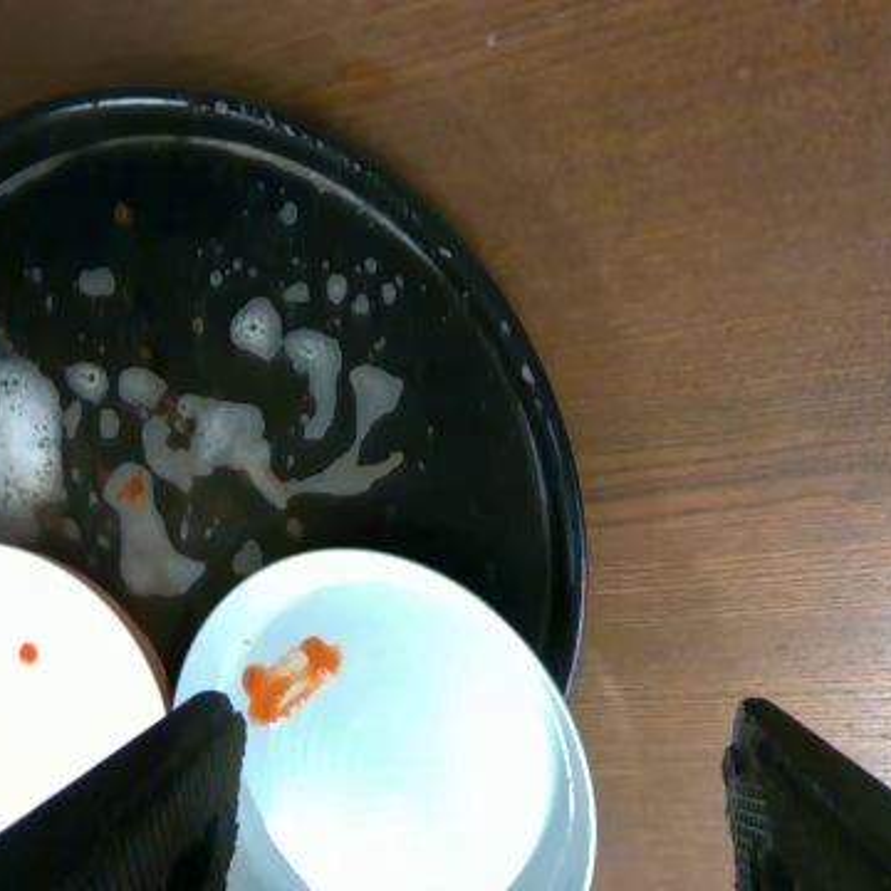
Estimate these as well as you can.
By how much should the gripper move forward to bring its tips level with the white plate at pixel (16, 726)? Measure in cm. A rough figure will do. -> 22 centimetres
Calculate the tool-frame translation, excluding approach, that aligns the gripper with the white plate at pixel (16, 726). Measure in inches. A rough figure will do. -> 9 inches to the left / 8 inches down
